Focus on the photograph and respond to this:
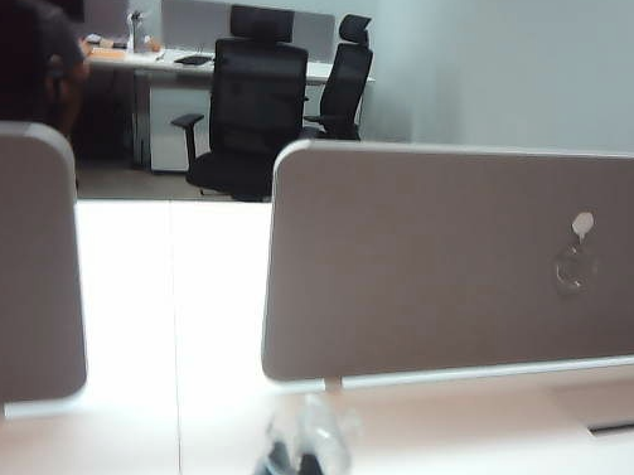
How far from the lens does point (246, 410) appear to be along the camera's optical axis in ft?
2.399

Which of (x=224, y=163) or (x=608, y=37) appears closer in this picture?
(x=608, y=37)

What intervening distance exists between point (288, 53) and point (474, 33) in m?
0.934

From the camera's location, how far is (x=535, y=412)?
770mm

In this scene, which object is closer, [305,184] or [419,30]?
[305,184]

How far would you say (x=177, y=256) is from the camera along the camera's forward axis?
112.9cm

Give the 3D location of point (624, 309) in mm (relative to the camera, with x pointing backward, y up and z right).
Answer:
(-829, -106, 455)

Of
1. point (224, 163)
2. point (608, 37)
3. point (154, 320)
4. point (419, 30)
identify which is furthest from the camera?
point (419, 30)

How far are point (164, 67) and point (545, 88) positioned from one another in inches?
98.81

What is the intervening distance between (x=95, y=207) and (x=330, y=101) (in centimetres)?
204.6

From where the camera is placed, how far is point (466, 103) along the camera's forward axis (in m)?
2.736

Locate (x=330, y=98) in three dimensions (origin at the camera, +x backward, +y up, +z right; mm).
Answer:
(-3165, 768, 77)

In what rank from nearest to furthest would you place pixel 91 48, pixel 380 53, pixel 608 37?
1. pixel 608 37
2. pixel 91 48
3. pixel 380 53

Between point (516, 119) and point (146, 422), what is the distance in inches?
79.98

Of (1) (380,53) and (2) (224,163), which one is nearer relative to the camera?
(2) (224,163)

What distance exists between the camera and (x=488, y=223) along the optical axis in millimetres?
701

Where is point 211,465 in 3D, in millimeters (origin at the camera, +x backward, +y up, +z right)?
(-644, -253, -117)

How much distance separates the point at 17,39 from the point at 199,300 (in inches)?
87.11

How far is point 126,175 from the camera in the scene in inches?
155.05

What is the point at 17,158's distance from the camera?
1.804ft

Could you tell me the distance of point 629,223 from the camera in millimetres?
759

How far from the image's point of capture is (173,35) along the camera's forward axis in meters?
4.167

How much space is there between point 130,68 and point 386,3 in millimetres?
1777
